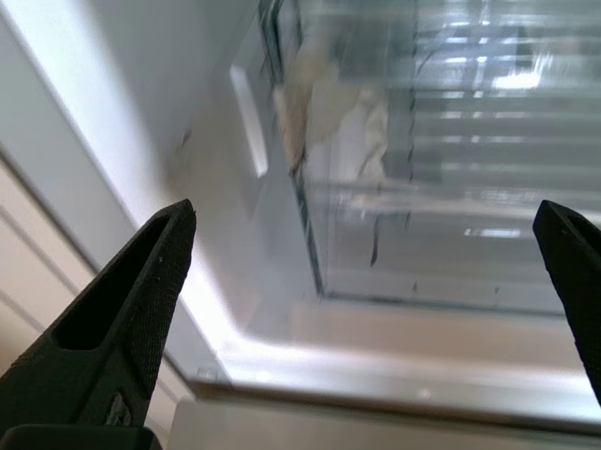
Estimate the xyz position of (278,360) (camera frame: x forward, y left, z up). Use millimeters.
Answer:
(216, 10, -63)

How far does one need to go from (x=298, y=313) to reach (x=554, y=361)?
11.4 cm

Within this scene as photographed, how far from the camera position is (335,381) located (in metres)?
0.220

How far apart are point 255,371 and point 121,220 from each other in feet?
0.365

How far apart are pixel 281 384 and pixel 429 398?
73 mm

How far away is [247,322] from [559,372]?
13.7 centimetres

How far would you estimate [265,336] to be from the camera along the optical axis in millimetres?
209

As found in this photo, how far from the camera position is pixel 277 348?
0.210 metres

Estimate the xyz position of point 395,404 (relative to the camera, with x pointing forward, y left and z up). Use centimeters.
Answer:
(22.9, -4.8, -9.0)

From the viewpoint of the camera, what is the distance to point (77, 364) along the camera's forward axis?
7.3 centimetres

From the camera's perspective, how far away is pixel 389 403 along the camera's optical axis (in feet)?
0.749

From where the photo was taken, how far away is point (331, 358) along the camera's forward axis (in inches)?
8.15

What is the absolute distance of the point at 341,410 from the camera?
23.9cm

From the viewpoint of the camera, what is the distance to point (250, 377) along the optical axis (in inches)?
9.16

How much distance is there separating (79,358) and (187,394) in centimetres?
19.4

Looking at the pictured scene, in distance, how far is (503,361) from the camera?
19.5 centimetres

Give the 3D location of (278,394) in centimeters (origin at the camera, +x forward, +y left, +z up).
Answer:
(24.2, 1.1, -8.9)
